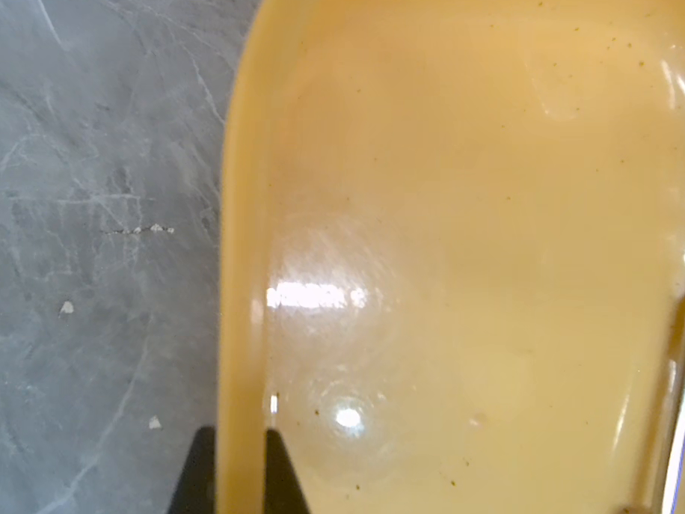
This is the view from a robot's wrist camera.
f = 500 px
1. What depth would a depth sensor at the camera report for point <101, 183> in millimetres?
~173 mm
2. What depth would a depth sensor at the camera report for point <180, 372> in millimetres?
~175 mm
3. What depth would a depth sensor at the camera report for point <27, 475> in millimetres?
~159 mm
